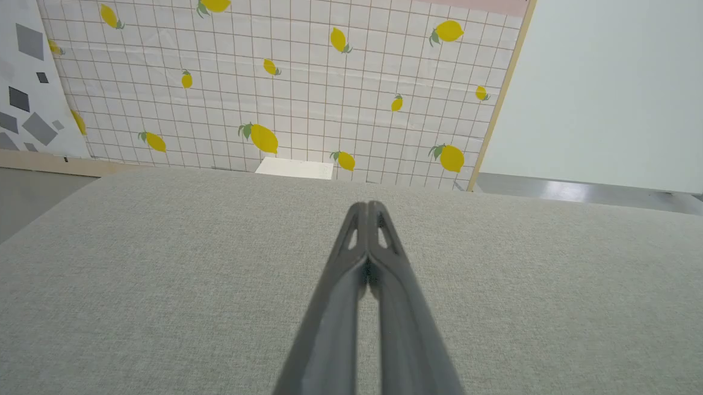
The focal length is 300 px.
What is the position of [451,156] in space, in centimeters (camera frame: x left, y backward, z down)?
(-31.6, -92.3, -13.1)

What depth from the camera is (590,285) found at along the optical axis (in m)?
0.28

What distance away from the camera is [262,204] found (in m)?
0.36

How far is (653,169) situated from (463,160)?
35.23 inches

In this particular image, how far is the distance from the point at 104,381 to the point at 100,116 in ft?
3.25

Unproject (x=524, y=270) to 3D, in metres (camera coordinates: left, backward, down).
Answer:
(-0.176, -0.295, 0.074)

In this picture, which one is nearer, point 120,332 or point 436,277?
point 120,332

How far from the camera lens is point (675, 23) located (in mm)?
834

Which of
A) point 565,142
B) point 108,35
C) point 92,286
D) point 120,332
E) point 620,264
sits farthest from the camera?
point 565,142

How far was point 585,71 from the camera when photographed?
3.047 ft

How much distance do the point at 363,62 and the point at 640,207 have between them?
1.39 m

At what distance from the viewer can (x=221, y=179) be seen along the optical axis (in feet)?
1.36

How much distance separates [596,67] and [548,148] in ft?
0.99

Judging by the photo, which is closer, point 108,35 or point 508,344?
point 508,344

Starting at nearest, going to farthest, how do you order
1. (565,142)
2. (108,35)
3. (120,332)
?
(120,332) < (108,35) < (565,142)

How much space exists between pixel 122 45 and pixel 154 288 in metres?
0.84

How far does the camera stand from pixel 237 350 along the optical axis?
0.20 metres

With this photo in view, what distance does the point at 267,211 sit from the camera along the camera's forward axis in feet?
1.14

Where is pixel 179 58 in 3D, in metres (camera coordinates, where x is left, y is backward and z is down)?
(0.467, -0.778, -0.378)

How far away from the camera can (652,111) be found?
3.264 ft

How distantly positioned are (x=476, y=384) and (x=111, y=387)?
0.23 meters

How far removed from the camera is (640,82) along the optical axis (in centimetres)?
94.0

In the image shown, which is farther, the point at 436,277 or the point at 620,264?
the point at 620,264
